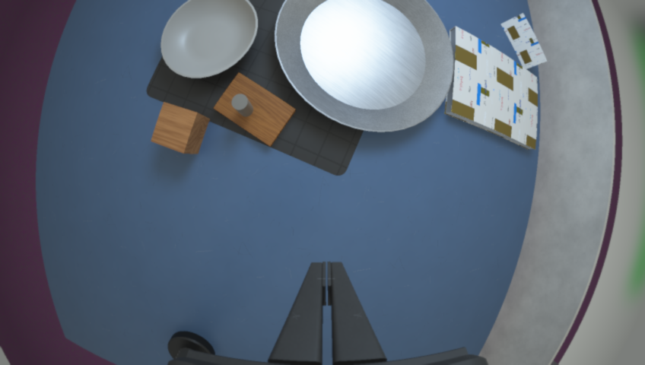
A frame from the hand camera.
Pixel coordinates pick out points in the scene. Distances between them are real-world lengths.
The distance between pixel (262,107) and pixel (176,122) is 0.115 meters.
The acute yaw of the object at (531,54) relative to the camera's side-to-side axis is 60°.
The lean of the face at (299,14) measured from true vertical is 48°.
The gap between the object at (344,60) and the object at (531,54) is 0.219 meters.
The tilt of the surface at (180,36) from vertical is 54°.
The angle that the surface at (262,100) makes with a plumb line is 90°.
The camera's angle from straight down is 10°.
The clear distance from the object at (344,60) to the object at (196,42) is 0.025 meters.
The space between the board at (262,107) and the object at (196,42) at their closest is 0.016 meters.
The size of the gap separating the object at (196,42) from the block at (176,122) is 0.042 meters.
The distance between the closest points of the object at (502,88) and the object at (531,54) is 0.011 meters.
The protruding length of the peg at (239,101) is 0.049 meters.
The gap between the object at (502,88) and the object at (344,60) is 0.018 meters.
